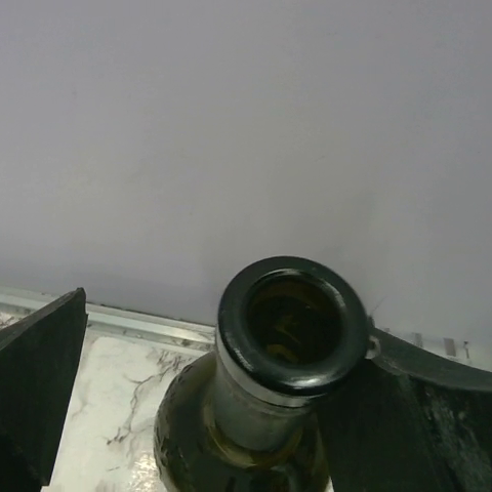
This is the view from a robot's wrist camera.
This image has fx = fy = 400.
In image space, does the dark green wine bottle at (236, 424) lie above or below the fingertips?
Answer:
Below
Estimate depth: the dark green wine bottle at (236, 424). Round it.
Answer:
11 centimeters
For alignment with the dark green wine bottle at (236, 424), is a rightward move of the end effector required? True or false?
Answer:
True
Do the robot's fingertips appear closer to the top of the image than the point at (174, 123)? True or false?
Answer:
False
